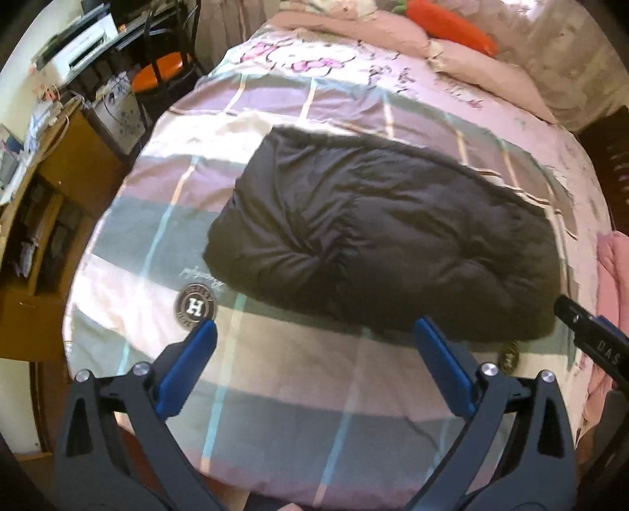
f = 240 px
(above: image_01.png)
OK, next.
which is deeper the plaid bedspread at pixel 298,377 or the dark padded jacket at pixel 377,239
plaid bedspread

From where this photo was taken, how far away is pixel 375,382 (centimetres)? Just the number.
34.6

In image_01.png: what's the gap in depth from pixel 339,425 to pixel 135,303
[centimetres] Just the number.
4.9

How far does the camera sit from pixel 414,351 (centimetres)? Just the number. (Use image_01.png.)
36.1

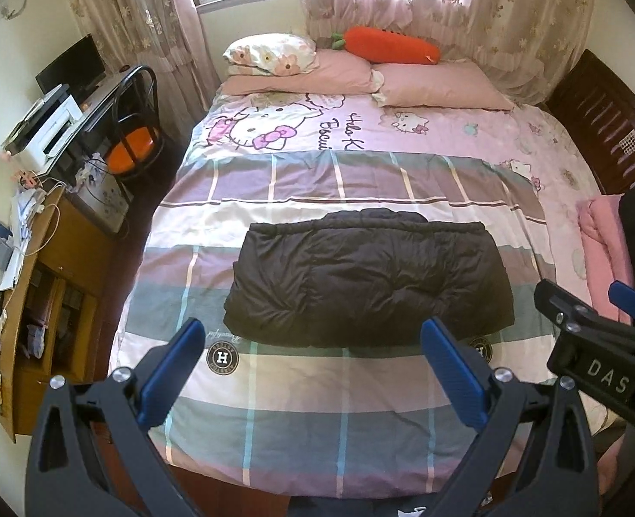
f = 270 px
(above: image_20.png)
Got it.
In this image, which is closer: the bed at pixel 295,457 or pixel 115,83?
bed at pixel 295,457

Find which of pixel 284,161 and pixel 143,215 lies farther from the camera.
pixel 143,215

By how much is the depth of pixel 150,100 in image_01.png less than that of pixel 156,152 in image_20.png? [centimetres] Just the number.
29.2

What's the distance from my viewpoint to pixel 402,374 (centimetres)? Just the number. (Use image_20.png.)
54.0

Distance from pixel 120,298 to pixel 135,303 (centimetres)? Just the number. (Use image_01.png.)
4.6

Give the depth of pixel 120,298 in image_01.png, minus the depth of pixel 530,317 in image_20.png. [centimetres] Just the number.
-17.7

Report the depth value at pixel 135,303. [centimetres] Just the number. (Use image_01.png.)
37.0

